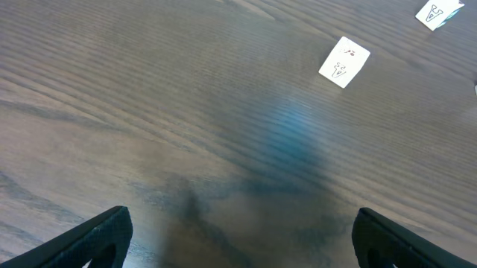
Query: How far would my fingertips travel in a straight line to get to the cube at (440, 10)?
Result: 36.7 centimeters
